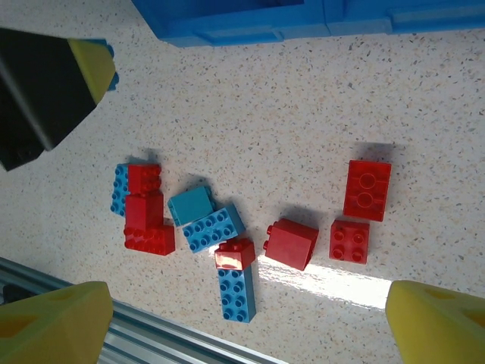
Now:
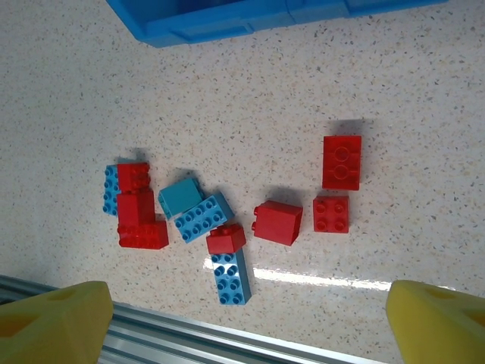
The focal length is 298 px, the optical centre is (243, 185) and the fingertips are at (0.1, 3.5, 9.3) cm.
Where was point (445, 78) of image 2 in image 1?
out of view
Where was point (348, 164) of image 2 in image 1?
[374, 192]
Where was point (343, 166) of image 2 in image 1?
[368, 194]
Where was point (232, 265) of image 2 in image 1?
[239, 281]
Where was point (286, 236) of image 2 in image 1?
[299, 260]
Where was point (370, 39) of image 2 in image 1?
[411, 58]
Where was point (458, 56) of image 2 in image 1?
out of view
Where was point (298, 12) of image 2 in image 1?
[336, 24]
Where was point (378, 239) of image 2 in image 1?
[397, 272]
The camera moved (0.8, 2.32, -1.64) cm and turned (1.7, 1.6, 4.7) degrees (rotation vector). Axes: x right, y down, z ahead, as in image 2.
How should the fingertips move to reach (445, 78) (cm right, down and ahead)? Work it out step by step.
Same point in image 1: out of view, so can't triangulate
Depth by eye: about 24.2 cm
Right of the camera: about 16.6 cm
Down from the camera: about -8.8 cm
Offset = (right, down, depth) - fingertips = (16.6, -8.8, 24.2) - (0.1, 3.5, 9.3) = (16.5, -12.3, 14.9) cm
Would the fingertips close on that exact spot? no
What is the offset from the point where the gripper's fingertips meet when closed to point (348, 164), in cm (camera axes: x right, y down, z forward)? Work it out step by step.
Same point in image 1: (374, 192)
Lens distortion: small
Corrected for the turn = (374, 192) rotated by (-1.7, -1.6, -4.7) degrees = (365, 190)
Disparity in y = 190 - 164 = 26 px
Pixels from centre = 190 - 185 = 5 px
Depth = (focal length * move down - pixels from centre * move ahead) / disparity = (298 * 2.32 - 5 * (-1.64)) / 26 = (691.36 - (-8.2)) / 26 = 699.56 / 26 = 26.9 cm
Right of the camera = (x - centre x) * depth / focal length = (348 - 243) * 26.9 / 298 = 9.5 cm
Down from the camera = (y - centre y) * depth / focal length = (164 - 185) * 26.9 / 298 = -1.9 cm
Offset = (right, down, depth) - fingertips = (9.5, -1.9, 26.9) - (0.1, 3.5, 9.3) = (9.4, -5.4, 17.6) cm
Would the fingertips close on that exact spot? no
